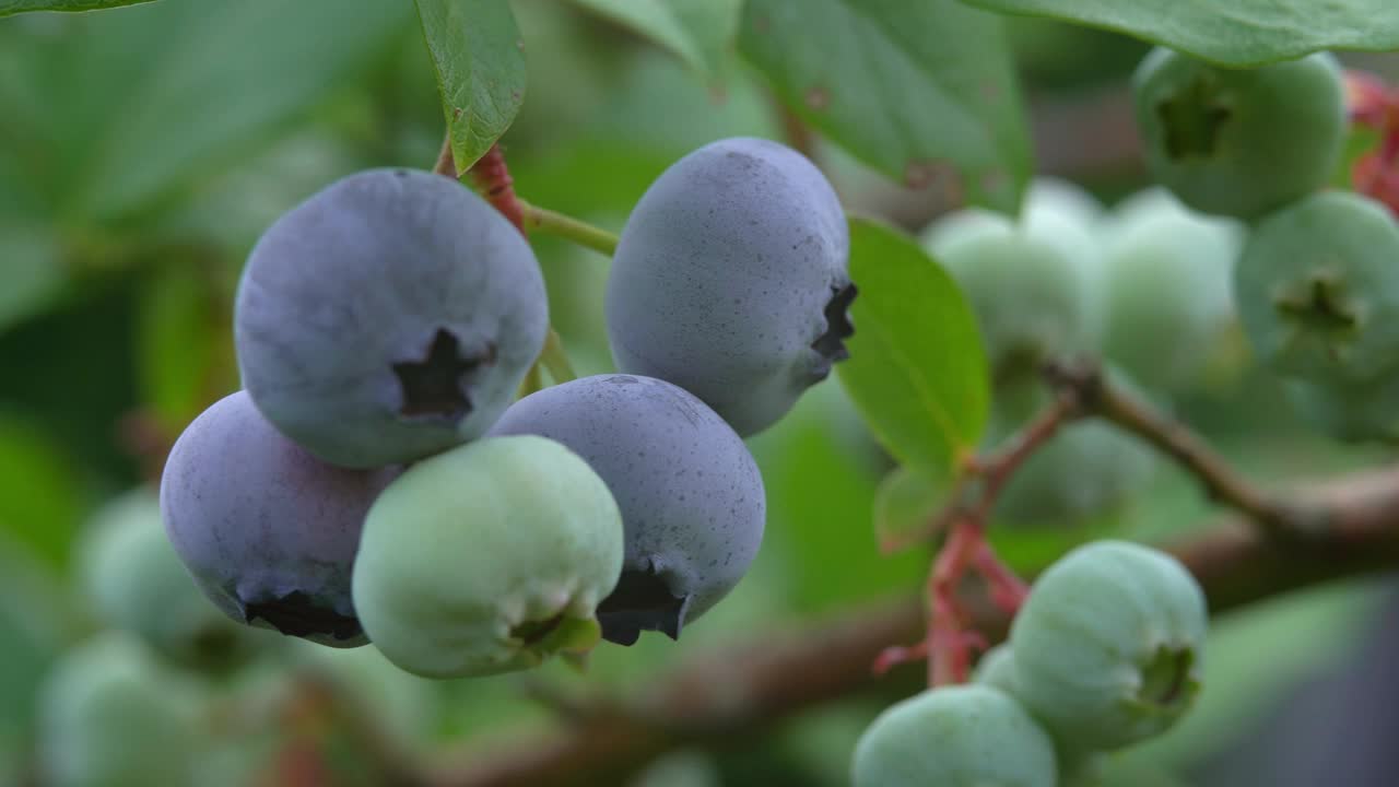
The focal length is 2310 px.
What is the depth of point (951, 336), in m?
0.15
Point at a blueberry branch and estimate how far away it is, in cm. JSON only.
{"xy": [1177, 447], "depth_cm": 15.2}
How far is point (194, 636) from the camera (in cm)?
19.8
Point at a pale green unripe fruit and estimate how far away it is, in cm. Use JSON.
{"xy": [489, 559], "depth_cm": 10.0}
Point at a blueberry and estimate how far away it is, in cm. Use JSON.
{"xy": [389, 318], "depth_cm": 10.0}
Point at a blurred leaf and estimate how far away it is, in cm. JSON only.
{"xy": [914, 350], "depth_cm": 14.7}
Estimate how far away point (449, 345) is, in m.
0.10
